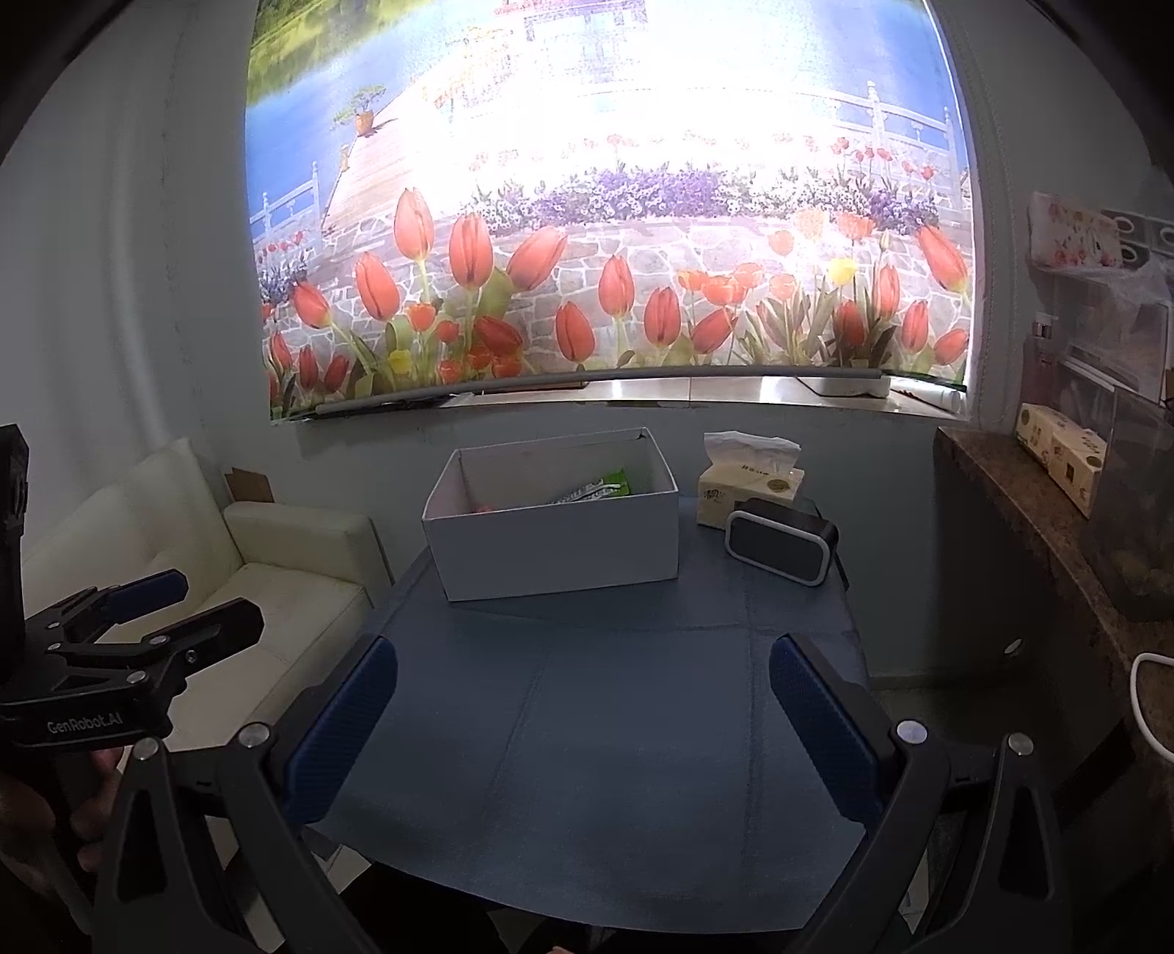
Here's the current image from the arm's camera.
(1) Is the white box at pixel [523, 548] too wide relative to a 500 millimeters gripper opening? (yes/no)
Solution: No
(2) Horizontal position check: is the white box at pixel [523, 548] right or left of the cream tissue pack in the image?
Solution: left
